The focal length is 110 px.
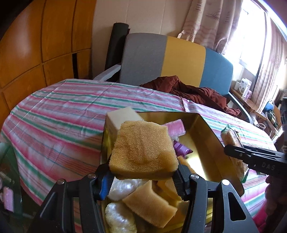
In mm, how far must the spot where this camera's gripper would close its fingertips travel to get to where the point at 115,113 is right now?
98

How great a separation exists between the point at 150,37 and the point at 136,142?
3.429ft

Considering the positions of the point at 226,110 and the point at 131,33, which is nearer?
the point at 226,110

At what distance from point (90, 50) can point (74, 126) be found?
1.242 m

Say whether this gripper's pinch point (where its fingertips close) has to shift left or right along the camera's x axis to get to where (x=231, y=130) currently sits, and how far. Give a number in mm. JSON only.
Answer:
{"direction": "right", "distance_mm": 159}

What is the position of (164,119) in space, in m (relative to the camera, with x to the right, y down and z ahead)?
(0.063, -0.017, 0.314)

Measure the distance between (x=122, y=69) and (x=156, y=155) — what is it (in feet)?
3.348

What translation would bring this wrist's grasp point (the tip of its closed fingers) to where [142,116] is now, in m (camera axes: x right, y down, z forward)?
(-0.002, -0.060, 0.163)

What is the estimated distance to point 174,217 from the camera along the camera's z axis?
0.146 metres

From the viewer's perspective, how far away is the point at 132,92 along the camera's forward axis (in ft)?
1.544

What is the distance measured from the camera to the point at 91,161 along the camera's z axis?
21.9 centimetres

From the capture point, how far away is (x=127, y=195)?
144mm

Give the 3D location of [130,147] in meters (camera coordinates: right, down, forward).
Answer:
(-0.011, 0.019, 0.095)

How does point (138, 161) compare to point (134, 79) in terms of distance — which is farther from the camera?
point (134, 79)

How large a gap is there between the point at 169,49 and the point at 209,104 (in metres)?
0.615

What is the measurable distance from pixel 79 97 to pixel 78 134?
0.218 metres

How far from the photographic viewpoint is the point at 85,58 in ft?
3.161

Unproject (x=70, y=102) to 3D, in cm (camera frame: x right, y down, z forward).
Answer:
(-29.5, -9.4, 37.6)

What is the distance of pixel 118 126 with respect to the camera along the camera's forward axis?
173mm

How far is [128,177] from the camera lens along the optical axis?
0.276 ft

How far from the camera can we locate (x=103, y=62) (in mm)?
1151

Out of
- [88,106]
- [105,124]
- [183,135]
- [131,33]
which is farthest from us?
[131,33]

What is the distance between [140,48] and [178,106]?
2.443 feet

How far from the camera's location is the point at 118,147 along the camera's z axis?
0.095 meters

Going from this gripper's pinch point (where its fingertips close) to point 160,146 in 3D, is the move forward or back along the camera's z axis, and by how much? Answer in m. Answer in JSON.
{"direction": "back", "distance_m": 0.035}

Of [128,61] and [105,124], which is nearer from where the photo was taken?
[105,124]

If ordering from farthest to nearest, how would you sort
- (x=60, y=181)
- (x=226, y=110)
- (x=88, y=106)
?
(x=226, y=110), (x=88, y=106), (x=60, y=181)
